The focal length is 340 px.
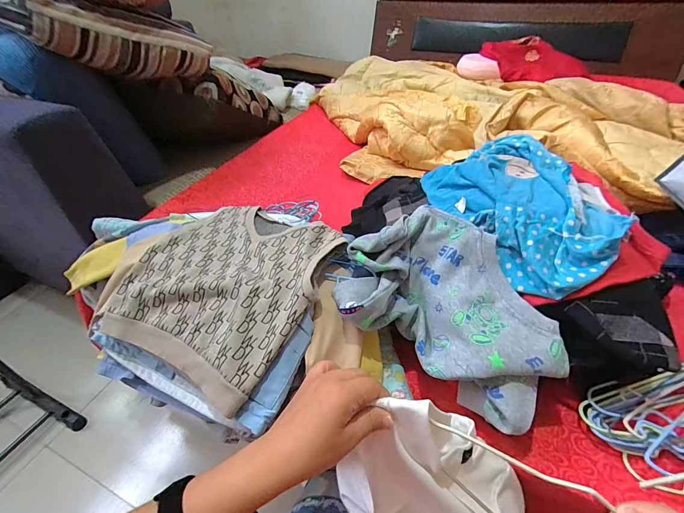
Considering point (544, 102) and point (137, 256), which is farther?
point (544, 102)

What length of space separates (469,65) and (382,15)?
2.524 feet

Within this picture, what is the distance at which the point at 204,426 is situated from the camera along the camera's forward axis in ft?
3.308

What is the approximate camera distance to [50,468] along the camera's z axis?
0.909 meters

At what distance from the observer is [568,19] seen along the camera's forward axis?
1.778m

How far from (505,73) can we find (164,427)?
1962 millimetres

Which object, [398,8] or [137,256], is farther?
[398,8]

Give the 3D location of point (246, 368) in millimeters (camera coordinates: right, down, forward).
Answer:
(-119, 140, 424)

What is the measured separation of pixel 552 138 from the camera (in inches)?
31.10

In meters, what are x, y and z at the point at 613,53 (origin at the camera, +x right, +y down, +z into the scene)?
(1.387, -1.033, 1.729)

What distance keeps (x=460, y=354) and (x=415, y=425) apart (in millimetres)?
144

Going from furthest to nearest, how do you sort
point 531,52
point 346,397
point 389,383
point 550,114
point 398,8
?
1. point 398,8
2. point 531,52
3. point 550,114
4. point 389,383
5. point 346,397

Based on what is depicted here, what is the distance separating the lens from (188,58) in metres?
1.076

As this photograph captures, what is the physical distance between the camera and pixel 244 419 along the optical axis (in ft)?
1.371

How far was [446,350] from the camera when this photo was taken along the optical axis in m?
0.450

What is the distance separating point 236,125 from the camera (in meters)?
1.261

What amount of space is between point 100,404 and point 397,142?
3.838 ft

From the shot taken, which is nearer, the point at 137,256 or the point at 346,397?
the point at 346,397

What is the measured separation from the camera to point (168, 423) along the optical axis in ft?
3.329

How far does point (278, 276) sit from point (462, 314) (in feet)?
0.845

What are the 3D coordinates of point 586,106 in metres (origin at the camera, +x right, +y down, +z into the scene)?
(0.897, -0.548, 1.242)

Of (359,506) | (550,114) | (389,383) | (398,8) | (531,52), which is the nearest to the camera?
(359,506)

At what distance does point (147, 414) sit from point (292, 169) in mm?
865
